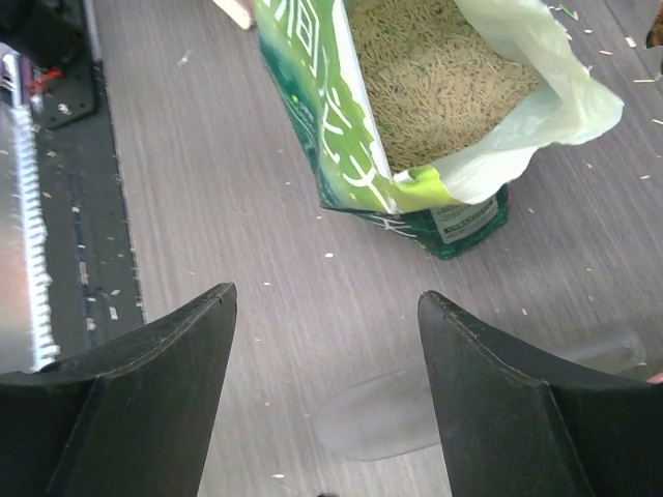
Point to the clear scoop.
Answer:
(378, 414)

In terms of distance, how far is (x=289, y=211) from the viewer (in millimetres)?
373

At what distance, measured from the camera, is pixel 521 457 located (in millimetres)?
70

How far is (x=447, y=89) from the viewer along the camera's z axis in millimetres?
266

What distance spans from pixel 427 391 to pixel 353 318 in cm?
8.1

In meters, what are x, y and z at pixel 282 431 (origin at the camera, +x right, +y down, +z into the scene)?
(-0.042, 0.151, 0.334)

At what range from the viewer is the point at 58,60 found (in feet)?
1.509

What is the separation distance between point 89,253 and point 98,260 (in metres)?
0.015

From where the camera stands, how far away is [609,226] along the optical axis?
0.307 metres

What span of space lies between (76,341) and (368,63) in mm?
374

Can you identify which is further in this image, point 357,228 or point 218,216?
point 218,216

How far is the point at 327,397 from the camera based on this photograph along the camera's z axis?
13.01 inches

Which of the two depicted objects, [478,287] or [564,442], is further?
[478,287]

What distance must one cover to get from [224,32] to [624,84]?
38.4 centimetres

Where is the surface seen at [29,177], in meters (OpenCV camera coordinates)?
(-0.346, -0.080, 0.457)

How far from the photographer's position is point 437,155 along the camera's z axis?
0.275 meters

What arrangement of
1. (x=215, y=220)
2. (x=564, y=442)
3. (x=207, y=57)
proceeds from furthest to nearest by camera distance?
1. (x=207, y=57)
2. (x=215, y=220)
3. (x=564, y=442)

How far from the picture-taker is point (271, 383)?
344mm
